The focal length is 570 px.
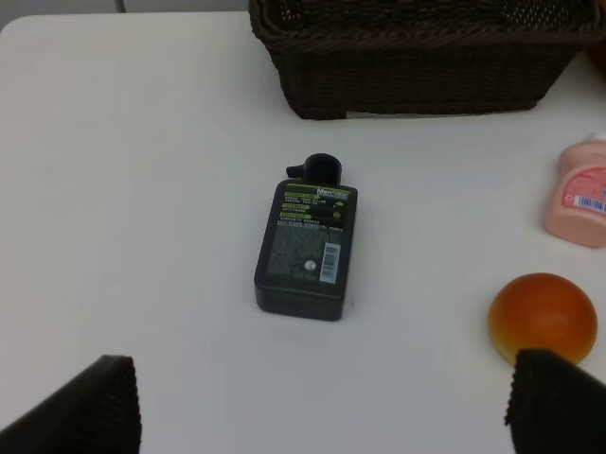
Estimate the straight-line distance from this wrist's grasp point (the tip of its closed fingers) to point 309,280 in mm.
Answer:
254

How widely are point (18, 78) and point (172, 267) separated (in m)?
0.274

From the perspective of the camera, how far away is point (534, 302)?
366 millimetres

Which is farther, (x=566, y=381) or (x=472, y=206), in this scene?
(x=472, y=206)

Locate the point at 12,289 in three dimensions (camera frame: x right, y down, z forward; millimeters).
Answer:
(-207, 42, 408)

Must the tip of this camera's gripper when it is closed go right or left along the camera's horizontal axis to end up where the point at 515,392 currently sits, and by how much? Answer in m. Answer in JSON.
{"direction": "right", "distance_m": 0.040}

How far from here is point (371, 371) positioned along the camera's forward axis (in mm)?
378

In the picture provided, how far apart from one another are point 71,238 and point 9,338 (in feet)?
0.280

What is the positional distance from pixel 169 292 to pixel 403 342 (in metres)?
0.168

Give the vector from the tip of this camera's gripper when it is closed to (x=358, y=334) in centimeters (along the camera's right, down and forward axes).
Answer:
(3.1, 4.1, 27.1)

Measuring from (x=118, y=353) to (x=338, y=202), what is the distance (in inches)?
7.20

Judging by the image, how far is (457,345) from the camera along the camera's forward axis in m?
0.392

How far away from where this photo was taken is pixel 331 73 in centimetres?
46.4

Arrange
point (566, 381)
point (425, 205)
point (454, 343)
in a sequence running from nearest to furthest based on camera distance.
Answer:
point (566, 381) → point (454, 343) → point (425, 205)

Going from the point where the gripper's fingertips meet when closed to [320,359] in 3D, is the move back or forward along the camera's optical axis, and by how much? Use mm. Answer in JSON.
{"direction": "forward", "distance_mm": 258}

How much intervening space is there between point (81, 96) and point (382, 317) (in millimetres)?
345

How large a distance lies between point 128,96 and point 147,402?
0.984 feet

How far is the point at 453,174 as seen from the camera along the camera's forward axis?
49.1 cm

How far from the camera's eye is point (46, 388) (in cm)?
36.5

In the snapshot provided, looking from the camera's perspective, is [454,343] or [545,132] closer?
[454,343]

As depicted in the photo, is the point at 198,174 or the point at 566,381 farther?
the point at 198,174

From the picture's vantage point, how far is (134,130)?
510mm

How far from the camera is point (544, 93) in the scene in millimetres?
511

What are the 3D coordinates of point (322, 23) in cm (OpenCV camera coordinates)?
(1.4, -20.8, 57.8)

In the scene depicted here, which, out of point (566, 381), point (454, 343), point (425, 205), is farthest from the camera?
point (425, 205)

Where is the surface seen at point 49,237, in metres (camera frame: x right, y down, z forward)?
(-0.194, 0.006, 0.436)

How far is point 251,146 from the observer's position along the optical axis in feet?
1.654
